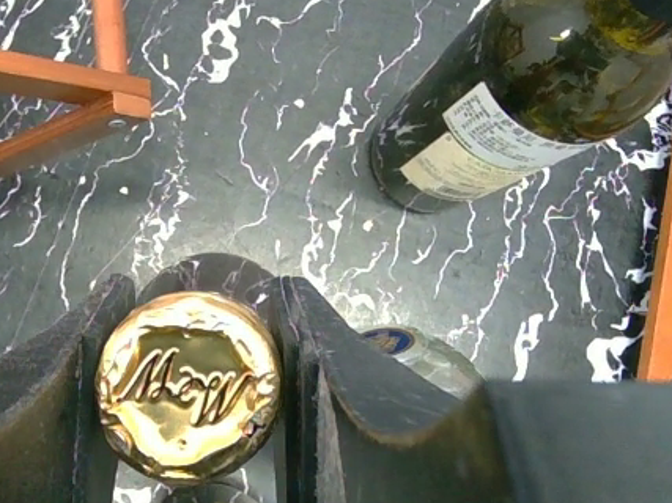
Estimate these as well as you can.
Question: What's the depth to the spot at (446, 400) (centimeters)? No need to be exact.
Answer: approx. 8cm

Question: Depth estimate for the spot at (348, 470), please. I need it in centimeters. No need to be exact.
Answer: approx. 7cm

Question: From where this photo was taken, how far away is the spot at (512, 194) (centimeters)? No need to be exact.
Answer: approx. 46cm

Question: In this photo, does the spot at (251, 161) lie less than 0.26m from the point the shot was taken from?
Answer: no

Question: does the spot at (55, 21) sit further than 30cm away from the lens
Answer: yes

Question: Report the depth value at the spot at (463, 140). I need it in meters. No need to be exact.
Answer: approx. 0.32m

